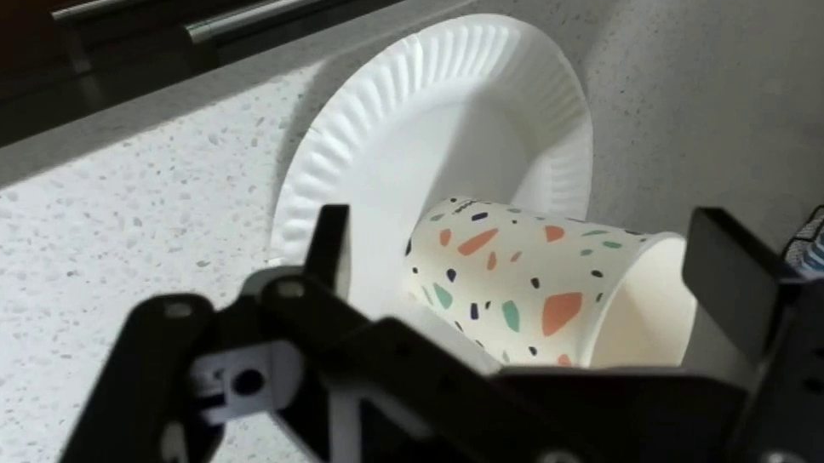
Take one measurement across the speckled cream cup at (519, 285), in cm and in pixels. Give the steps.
True size: about 13.1 cm
Endpoints: (404, 266), (694, 316)
Size in the image = sqrt((694 - 404)^2 + (316 - 266)^2) = 294 px
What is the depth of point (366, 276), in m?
0.292
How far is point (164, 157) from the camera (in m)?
0.214
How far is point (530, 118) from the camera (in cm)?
33.9
